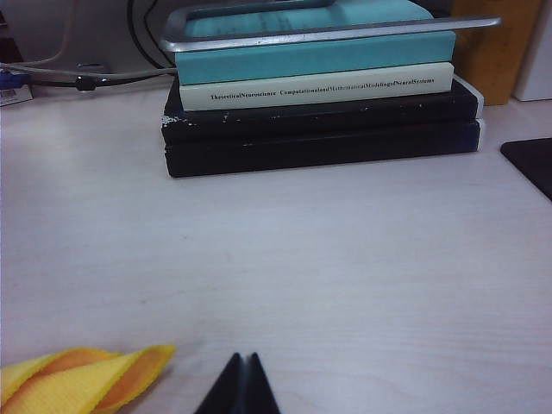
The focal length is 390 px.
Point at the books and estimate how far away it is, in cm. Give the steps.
Location: (319, 98)
Endpoints: (164, 112), (481, 109)
Span in the image = sqrt((481 - 164)**2 + (112 - 109)**2) = 317 px
Actual span ~ 29.1 cm
Distance from the camera = focal length * actual span / span in the image = 390 * 29.1 / 317 = 35.8 cm
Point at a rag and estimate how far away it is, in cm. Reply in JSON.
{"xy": [82, 379], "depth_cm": 19.1}
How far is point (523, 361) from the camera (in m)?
0.207
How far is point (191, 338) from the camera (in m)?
0.226
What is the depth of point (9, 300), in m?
0.254
